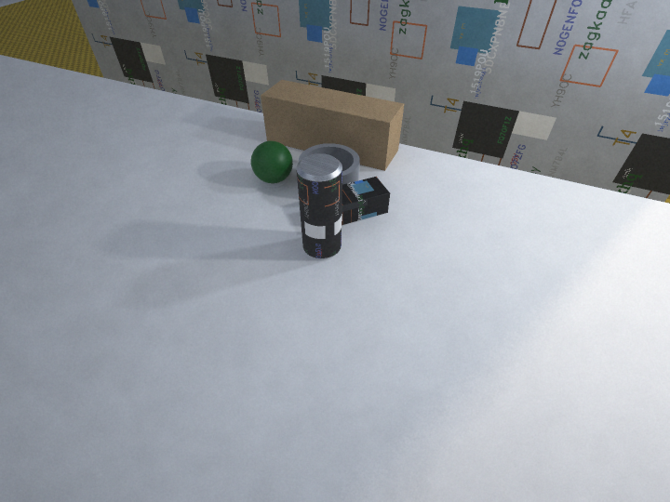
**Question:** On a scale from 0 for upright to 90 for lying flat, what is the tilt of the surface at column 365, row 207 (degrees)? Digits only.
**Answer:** 0

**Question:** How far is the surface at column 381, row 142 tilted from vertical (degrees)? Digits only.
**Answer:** 0

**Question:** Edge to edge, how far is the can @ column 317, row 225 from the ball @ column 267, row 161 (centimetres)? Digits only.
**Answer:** 11.9

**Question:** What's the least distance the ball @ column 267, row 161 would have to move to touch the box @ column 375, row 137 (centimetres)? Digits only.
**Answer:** 6.6

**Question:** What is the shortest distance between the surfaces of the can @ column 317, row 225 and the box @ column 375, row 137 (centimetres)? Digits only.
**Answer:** 18.2

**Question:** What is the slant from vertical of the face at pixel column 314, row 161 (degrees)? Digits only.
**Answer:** 90

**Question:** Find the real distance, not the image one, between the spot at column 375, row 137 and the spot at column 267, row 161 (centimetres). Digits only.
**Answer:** 17.9

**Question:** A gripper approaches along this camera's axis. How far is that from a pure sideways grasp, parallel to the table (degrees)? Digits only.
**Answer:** 46

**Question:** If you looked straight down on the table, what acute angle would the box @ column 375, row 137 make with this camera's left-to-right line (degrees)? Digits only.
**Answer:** 25

